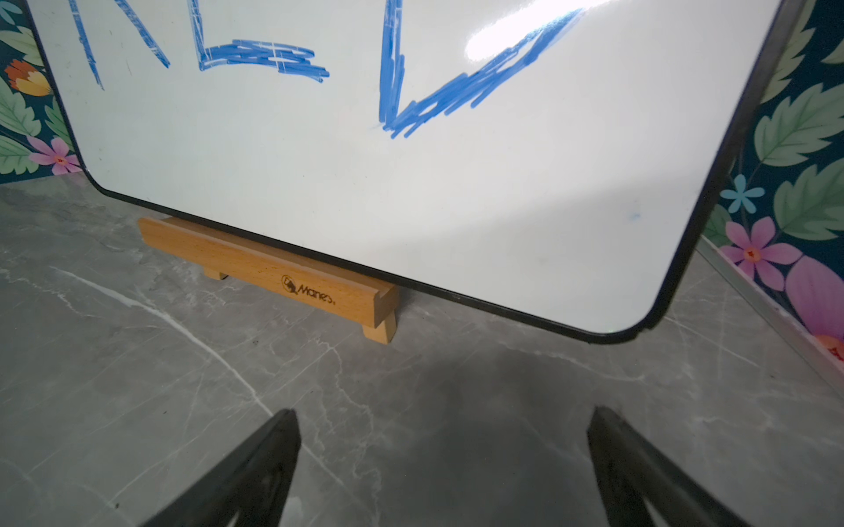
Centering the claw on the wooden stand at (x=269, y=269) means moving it ten centimetres to the left and zero centimetres up.
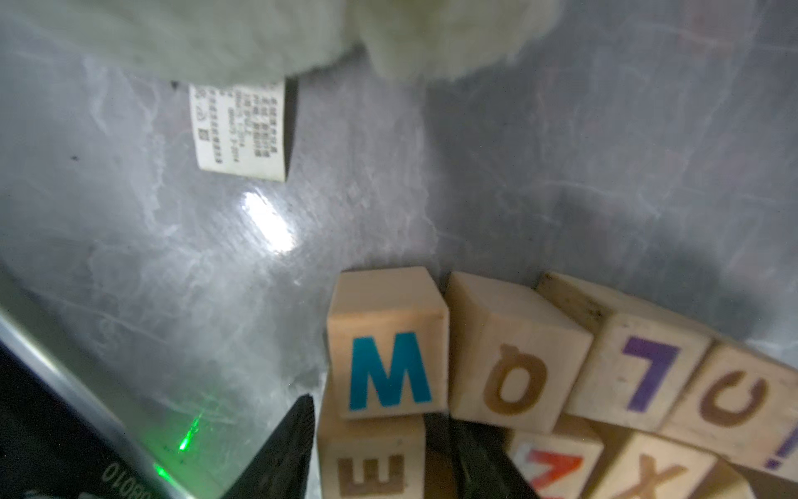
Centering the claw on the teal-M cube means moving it zero centimetres to the right and four centimetres up.
